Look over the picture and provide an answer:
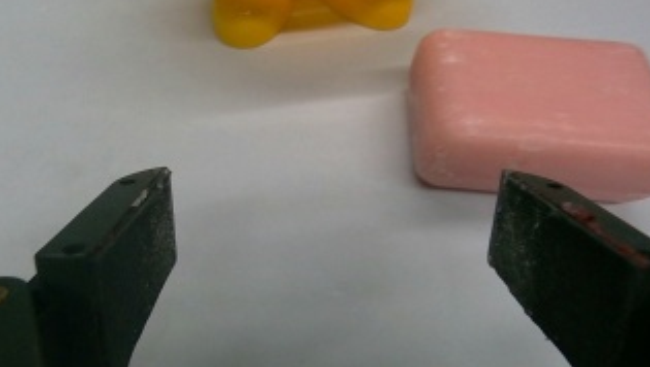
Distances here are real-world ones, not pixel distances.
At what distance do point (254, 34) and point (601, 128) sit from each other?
126mm

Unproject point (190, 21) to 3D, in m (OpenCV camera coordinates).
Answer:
(-0.058, -0.071, 0.189)

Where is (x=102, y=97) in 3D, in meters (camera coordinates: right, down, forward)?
(-0.085, -0.033, 0.163)

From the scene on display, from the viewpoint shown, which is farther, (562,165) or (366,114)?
(366,114)

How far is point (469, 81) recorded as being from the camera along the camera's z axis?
14.2 centimetres

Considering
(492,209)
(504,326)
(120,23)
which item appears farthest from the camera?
(120,23)

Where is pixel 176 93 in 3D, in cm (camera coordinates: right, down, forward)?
(-5.7, -3.4, 16.7)

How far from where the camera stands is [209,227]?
0.14 m

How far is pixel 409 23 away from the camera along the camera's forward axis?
0.20 meters

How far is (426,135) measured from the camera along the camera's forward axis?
0.14 m

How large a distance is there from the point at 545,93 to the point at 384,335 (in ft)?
0.29

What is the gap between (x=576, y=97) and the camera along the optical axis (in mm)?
142

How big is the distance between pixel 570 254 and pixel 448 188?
7.9 centimetres

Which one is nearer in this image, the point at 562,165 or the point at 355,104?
the point at 562,165

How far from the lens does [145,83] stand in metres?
0.17

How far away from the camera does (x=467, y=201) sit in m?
0.15

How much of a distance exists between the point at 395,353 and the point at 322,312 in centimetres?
2.3

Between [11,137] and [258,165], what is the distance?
0.09m

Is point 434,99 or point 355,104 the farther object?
point 355,104

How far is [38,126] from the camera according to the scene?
0.502ft

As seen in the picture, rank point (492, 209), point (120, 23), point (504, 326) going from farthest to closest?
point (120, 23) > point (492, 209) > point (504, 326)

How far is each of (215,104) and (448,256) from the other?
98mm

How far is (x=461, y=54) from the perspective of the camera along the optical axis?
14.8 cm
